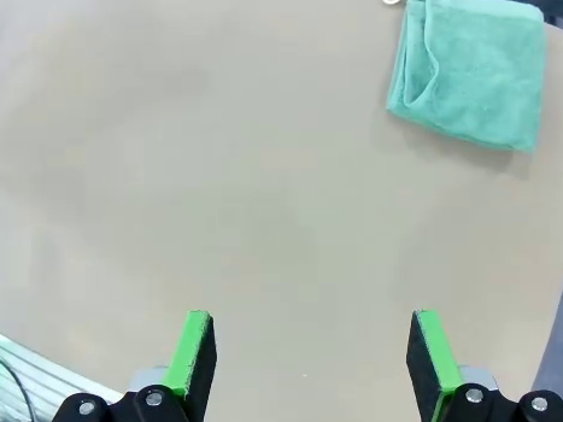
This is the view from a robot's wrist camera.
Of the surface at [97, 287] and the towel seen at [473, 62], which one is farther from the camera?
the surface at [97, 287]

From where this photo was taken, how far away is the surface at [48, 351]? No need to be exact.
~526 millimetres

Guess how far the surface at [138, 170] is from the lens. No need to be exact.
~516 millimetres

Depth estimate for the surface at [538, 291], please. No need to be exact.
~442 millimetres

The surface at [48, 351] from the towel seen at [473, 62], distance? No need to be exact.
~653 millimetres

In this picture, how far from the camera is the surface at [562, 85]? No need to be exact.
~449 millimetres

